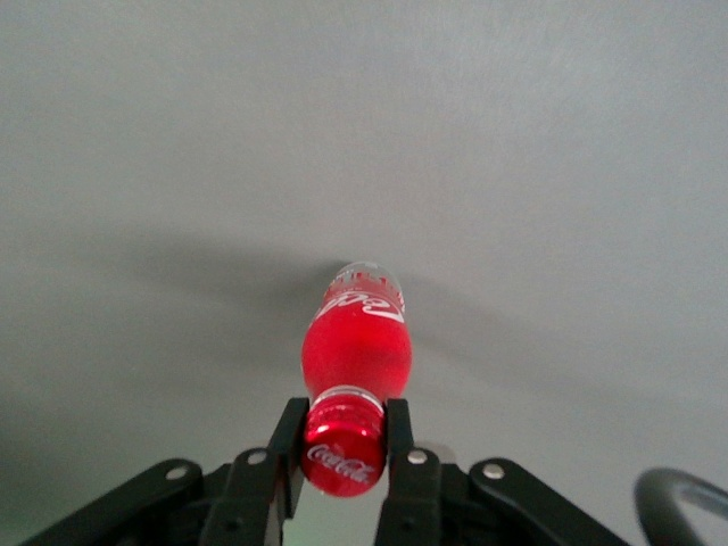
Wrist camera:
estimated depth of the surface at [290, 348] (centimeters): 37.4
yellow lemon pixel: not in the image
